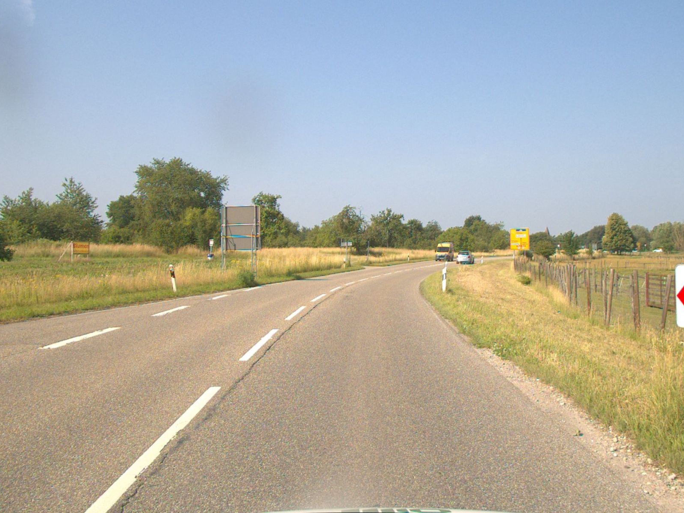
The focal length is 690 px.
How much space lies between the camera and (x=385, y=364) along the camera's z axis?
9544 millimetres

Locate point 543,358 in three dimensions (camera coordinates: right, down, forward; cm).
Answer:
(273, 132, 927)

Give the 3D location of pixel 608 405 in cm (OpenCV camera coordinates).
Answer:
(250, 134, 643)

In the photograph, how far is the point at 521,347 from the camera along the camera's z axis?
10.1m

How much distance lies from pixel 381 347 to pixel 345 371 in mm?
2426

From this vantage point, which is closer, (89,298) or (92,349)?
(92,349)

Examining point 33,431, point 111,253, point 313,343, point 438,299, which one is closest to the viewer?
point 33,431

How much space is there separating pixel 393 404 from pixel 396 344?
4721 mm

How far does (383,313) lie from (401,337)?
16.8 ft

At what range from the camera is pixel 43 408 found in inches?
270

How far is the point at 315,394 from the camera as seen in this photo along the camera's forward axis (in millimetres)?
7481

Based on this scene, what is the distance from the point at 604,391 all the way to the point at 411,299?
620 inches

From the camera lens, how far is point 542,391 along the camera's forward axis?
775cm

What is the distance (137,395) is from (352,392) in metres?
2.31

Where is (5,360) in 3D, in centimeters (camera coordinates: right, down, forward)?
(-473, 139, 983)

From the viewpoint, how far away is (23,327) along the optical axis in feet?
49.8

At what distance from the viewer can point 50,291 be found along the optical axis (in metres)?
21.2

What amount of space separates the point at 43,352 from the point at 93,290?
1353 cm

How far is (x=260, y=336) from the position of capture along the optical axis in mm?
12574

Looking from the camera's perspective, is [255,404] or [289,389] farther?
[289,389]

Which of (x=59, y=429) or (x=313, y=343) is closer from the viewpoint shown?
(x=59, y=429)

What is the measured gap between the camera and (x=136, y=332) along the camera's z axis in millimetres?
13241

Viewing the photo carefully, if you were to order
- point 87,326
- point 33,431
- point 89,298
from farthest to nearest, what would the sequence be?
1. point 89,298
2. point 87,326
3. point 33,431
